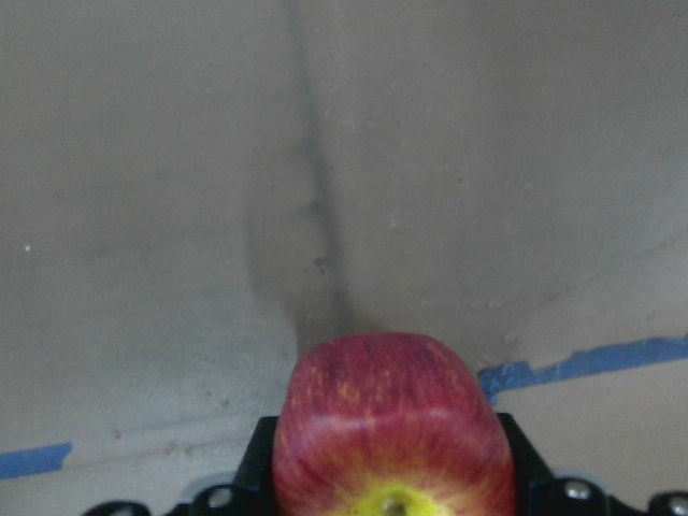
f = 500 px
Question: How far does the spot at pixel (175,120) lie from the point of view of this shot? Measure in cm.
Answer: Depth: 15.8cm.

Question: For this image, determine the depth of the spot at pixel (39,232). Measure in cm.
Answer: Approximately 16.3cm.

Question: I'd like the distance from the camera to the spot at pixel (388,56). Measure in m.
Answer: I'd estimate 0.156m.

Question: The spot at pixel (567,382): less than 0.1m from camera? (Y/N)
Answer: N.

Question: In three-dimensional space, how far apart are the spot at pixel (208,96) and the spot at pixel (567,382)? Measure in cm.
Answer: It's about 15.8cm.

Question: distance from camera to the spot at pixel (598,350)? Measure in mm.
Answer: Approximately 179mm.

